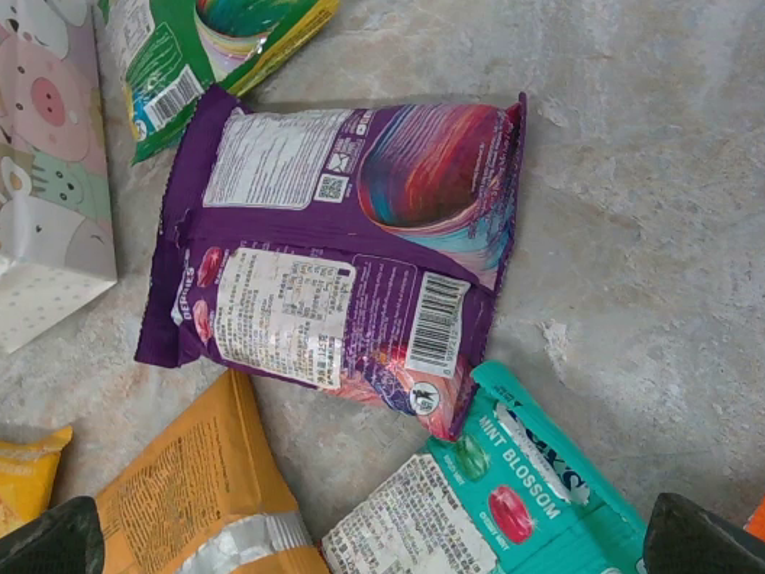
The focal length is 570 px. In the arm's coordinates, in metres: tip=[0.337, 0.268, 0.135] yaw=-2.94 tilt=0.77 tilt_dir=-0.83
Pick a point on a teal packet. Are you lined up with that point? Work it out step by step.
Teal packet: pixel (532, 552)
Spot straight below the gripper: (516, 478)
Error right in the image ≈ 0.005 m
Error up in the image ≈ -0.022 m
Image right, in the arm's axes = (cos(yaw), sin(yaw)) = (cos(-2.94), sin(-2.94)) = (-0.980, -0.200)
Image up, in the arm's axes = (-sin(yaw), cos(yaw)) = (0.200, -0.980)
Move = error right × image right + error up × image up = 0.005 × (-0.980, -0.200) + (-0.022) × (0.200, -0.980) = (-0.009, 0.021) m
Target = tip + move = (0.337, 0.268) + (-0.009, 0.021) = (0.328, 0.289) m
Length of the move = √((-0.009)² + 0.021²) = 0.023 m
Lined up (within 0.02 m)? 0.023 ≥ 0.02, so no
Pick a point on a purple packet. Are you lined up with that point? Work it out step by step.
Purple packet: pixel (345, 276)
Spot straight below the gripper: (516, 478)
Error right in the image ≈ -0.055 m
Error up in the image ≈ 0.070 m
Image right, in the arm's axes = (cos(yaw), sin(yaw)) = (cos(-2.94), sin(-2.94)) = (-0.980, -0.200)
Image up, in the arm's axes = (-sin(yaw), cos(yaw)) = (0.200, -0.980)
Move = error right × image right + error up × image up = -0.055 × (-0.980, -0.200) + 0.070 × (0.200, -0.980) = (0.068, -0.058) m
Target = tip + move = (0.337, 0.268) + (0.068, -0.058) = (0.405, 0.210) m
Length of the move = √(0.068² + (-0.058)²) = 0.089 m
Lined up (within 0.02 m)? 0.089 ≥ 0.02, so no
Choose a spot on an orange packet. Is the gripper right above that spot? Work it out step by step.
Orange packet: pixel (200, 552)
Spot straight below the gripper: (516, 478)
Error right in the image ≈ -0.120 m
Error up in the image ≈ -0.032 m
Image right, in the arm's axes = (cos(yaw), sin(yaw)) = (cos(-2.94), sin(-2.94)) = (-0.980, -0.200)
Image up, in the arm's axes = (-sin(yaw), cos(yaw)) = (0.200, -0.980)
Move = error right × image right + error up × image up = -0.120 × (-0.980, -0.200) + (-0.032) × (0.200, -0.980) = (0.111, 0.055) m
Target = tip + move = (0.337, 0.268) + (0.111, 0.055) = (0.448, 0.323) m
Length of the move = √(0.111² + 0.055²) = 0.124 m
Lined up (within 0.02 m)? 0.124 ≥ 0.02, so no
